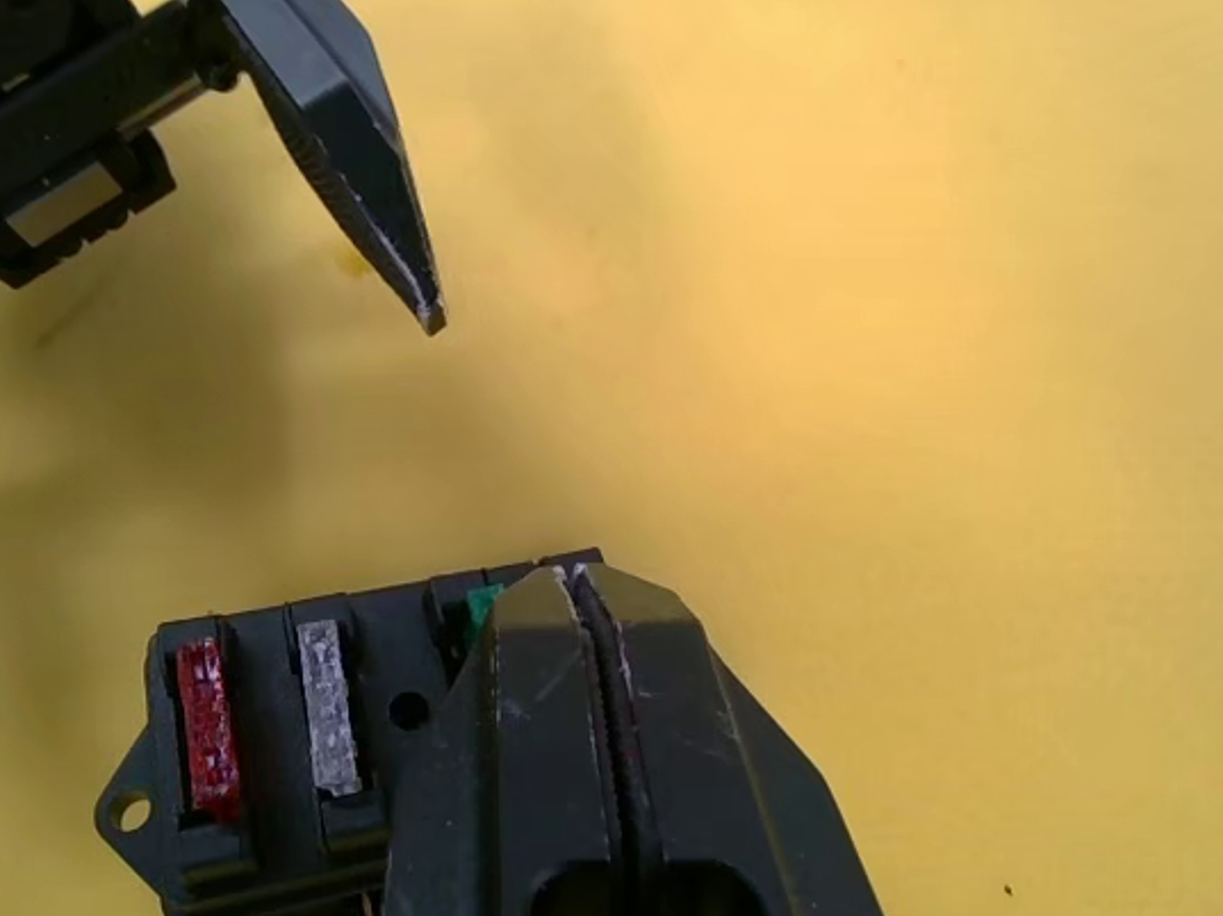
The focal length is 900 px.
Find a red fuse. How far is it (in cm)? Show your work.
Position in the image: (199, 659)
Edges: (198, 642), (219, 818)
Span in the image = sqrt((219 - 198)**2 + (818 - 642)**2) = 177 px
Actual span ~ 2.2 cm
Depth = focal length * actual span / span in the image = 900 * 2.2 / 177 = 11.2 cm
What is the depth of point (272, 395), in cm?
15.8
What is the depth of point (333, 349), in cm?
16.1
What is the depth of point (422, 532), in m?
0.143
